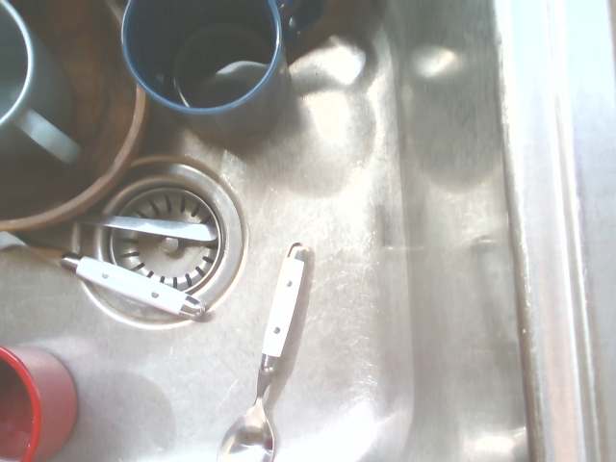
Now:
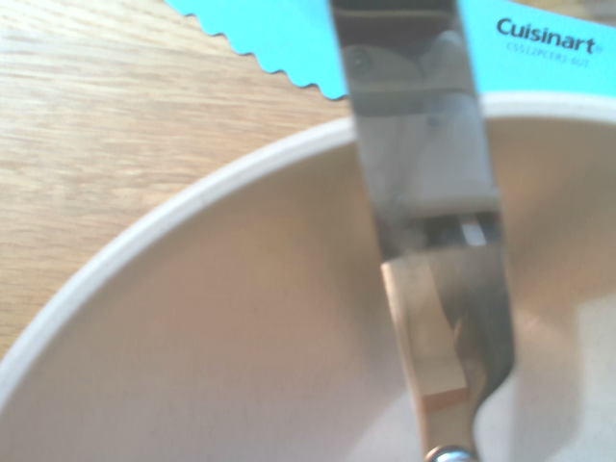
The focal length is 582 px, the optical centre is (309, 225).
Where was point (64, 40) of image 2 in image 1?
out of view
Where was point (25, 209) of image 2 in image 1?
out of view
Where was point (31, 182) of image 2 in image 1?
out of view
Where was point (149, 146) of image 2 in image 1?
out of view
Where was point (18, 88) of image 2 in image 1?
out of view
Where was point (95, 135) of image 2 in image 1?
out of view
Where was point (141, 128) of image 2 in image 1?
out of view
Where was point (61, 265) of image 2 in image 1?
out of view
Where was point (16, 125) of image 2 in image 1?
out of view
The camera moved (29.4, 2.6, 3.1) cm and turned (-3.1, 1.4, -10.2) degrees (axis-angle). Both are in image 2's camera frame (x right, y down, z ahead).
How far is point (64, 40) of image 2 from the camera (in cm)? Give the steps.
Same point in image 1: out of view, so can't triangulate
Estimated depth ~ 18.2 cm
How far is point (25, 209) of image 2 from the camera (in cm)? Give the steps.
Same point in image 1: out of view, so can't triangulate
Estimated depth ~ 18.1 cm
